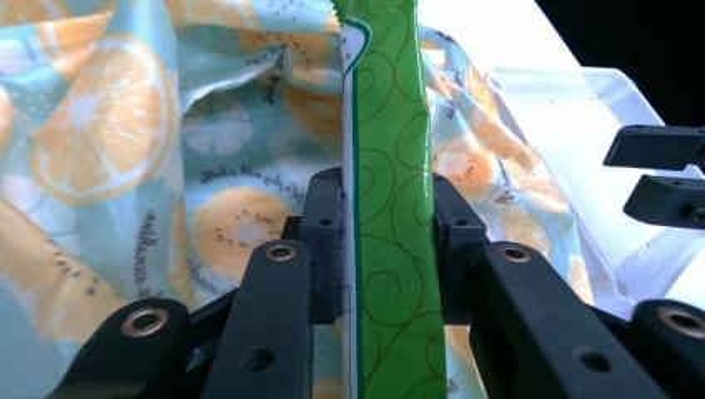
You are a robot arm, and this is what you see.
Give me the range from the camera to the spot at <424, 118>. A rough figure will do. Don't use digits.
nine centimetres
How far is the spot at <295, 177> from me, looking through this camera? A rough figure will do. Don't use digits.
seventeen centimetres
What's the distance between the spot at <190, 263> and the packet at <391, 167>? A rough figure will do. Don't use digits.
ten centimetres
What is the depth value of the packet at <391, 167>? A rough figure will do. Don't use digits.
nine centimetres
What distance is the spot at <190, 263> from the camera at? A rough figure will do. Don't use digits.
fourteen centimetres
